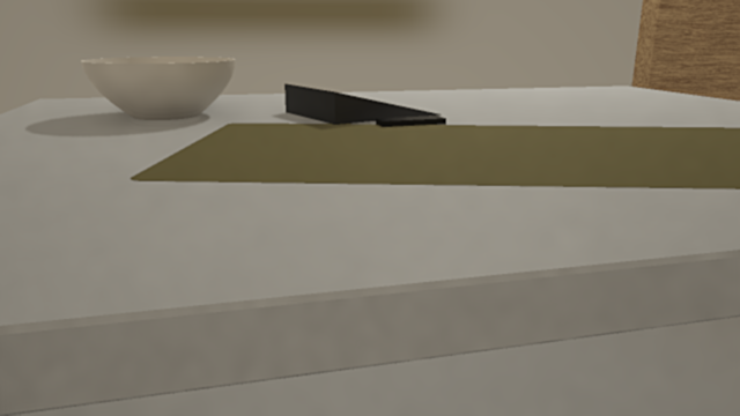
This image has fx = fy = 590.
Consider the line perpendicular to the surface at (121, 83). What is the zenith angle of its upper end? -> roughly 62 deg
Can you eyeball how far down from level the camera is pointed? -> roughly 17 deg
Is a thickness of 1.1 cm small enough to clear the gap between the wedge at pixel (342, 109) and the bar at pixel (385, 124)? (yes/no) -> yes
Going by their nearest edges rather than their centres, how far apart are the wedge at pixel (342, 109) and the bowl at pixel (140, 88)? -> roughly 5.1 cm
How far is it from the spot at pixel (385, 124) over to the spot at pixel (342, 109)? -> roughly 4.3 cm
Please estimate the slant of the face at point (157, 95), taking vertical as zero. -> roughly 38 deg
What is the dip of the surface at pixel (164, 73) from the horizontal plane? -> roughly 74 deg
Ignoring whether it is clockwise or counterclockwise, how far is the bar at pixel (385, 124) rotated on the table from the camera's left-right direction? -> roughly 19 deg
